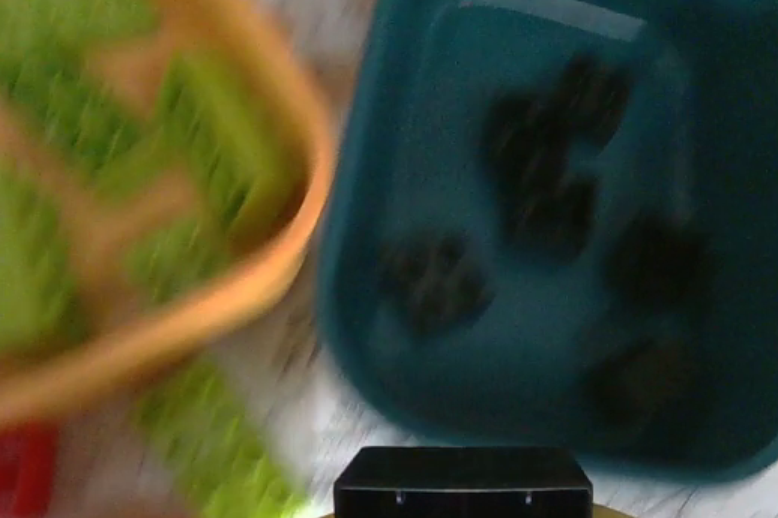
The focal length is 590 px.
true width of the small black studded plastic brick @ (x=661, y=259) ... 4 centimetres.
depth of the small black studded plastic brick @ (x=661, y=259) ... 24 centimetres.
